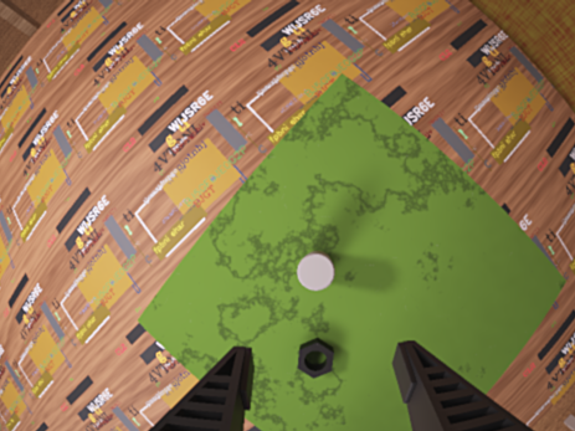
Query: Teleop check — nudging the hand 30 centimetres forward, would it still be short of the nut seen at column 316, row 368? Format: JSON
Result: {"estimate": false}
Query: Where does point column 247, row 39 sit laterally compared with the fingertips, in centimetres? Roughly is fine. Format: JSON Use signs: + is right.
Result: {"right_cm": -7}
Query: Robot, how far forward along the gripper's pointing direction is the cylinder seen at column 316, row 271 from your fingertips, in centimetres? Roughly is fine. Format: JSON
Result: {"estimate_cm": 16}
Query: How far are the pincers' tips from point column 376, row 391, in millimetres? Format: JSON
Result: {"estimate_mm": 302}
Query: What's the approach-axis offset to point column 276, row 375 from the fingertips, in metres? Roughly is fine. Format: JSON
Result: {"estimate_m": 0.17}
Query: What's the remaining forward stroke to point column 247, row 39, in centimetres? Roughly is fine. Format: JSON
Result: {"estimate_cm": 38}
